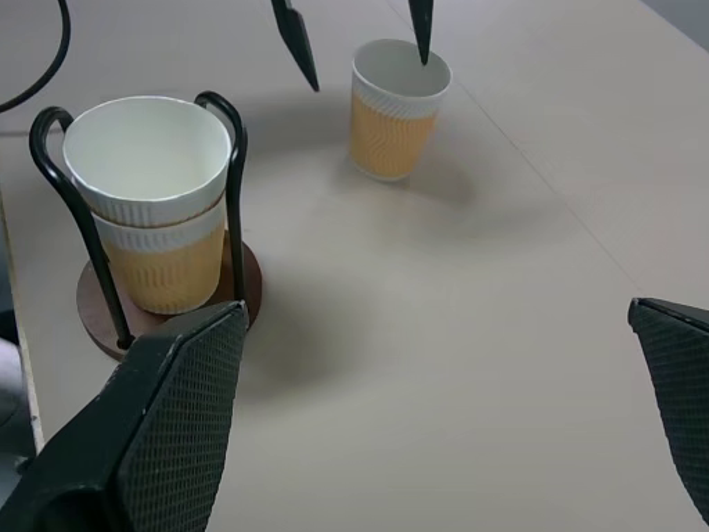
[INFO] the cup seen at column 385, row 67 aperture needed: 6.2 centimeters
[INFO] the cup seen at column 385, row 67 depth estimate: 40.7 centimeters
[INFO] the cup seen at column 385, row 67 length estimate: 10.0 centimeters
